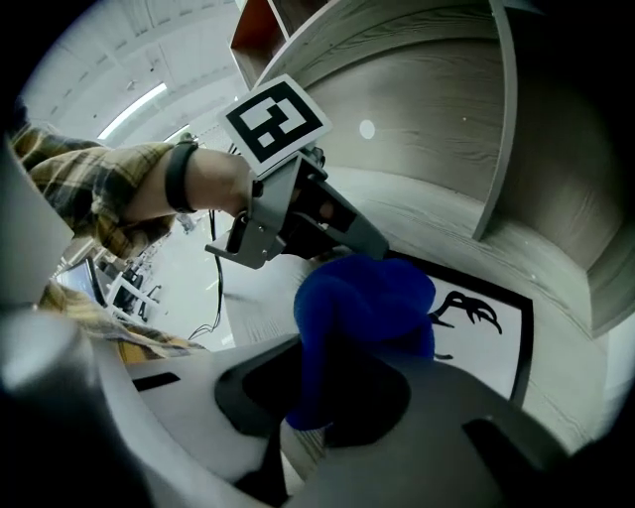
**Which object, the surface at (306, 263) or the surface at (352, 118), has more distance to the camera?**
the surface at (352, 118)

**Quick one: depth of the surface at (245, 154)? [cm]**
8.2 centimeters

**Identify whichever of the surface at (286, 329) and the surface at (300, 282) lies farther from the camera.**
the surface at (300, 282)

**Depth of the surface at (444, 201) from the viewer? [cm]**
21.4 centimeters

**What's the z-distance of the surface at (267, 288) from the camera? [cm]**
20.3 centimeters

